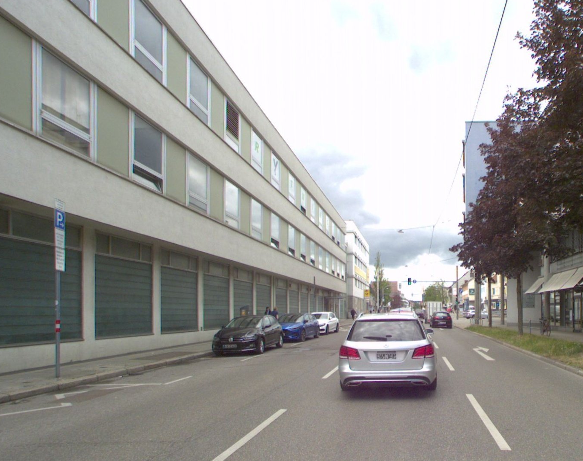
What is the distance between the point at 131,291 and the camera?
54.2ft

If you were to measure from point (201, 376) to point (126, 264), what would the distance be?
22.9ft

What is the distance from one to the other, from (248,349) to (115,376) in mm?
4727

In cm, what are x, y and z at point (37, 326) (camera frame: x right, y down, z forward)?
(-652, 265, 1286)

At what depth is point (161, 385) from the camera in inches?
384

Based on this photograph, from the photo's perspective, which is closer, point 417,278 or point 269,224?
point 269,224

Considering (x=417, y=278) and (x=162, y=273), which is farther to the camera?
(x=417, y=278)

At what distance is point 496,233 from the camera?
20.9m

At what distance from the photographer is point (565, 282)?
2187 centimetres

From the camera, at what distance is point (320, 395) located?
7.30 meters

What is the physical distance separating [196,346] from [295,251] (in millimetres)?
16286

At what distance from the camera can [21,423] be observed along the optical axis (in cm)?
693

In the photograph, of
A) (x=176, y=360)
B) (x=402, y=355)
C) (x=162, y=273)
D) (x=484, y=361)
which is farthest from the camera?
(x=162, y=273)

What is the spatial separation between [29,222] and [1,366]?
3801 mm

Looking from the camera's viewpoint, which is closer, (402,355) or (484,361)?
(402,355)

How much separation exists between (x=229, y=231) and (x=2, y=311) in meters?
11.0

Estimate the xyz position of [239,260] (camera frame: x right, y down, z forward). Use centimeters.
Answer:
(-248, 161, 2307)

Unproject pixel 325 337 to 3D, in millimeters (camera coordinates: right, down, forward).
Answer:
(1933, 5889, 23085)

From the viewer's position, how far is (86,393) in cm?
911

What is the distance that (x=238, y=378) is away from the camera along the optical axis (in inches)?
389

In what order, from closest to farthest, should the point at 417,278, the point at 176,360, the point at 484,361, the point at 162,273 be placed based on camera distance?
the point at 484,361
the point at 176,360
the point at 162,273
the point at 417,278

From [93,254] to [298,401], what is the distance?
1023cm

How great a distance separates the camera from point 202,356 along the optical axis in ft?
50.2
